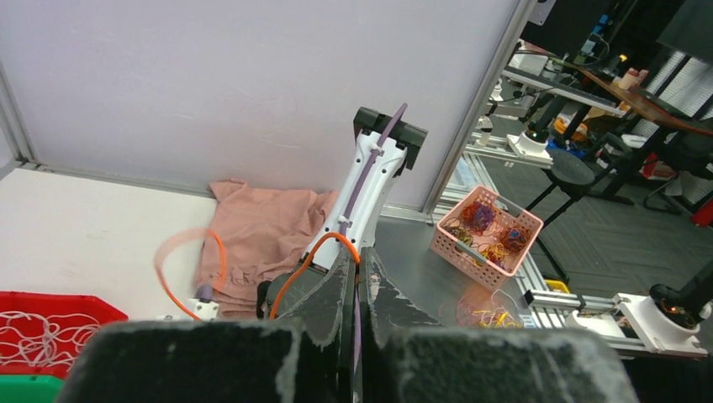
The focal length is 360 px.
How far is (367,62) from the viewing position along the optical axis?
2.566 ft

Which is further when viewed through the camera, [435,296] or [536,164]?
[536,164]

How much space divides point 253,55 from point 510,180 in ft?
8.829

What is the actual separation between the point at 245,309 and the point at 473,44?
0.711m

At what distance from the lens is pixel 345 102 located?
2.747 ft

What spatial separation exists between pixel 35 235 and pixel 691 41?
464.4 centimetres

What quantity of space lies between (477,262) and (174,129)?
0.780 metres

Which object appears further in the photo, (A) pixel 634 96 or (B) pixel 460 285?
(A) pixel 634 96

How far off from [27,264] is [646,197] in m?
4.414

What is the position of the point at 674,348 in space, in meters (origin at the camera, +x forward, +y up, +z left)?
(0.834, -0.337, -0.724)

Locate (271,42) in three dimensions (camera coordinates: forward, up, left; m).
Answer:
(0.744, 0.331, 0.185)

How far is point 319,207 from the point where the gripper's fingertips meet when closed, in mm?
796

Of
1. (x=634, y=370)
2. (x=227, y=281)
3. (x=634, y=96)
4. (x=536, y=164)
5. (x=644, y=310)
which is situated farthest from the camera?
(x=634, y=96)

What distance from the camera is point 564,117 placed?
4072 millimetres

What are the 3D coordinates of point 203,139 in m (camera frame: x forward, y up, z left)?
(0.873, 0.152, 0.384)

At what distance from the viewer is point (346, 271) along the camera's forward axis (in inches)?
4.25

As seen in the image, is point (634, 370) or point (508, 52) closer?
point (508, 52)

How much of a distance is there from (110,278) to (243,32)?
0.539 m

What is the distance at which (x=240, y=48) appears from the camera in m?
0.746

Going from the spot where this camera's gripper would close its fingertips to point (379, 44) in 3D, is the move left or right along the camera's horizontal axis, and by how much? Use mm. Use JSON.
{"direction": "right", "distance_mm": 39}

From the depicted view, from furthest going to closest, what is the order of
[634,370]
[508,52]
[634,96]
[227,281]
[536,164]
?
[634,96] > [536,164] > [634,370] > [508,52] > [227,281]

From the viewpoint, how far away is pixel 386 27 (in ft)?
2.427

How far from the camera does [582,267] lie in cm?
239.7

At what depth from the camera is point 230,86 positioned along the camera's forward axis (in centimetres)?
79.6

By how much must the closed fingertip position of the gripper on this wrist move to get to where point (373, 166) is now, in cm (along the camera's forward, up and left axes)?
(29.4, 6.3, -1.6)

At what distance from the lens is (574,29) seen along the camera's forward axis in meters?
0.841

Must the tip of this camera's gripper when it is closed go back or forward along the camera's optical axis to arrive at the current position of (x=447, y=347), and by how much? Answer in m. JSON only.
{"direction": "back", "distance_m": 0.117}
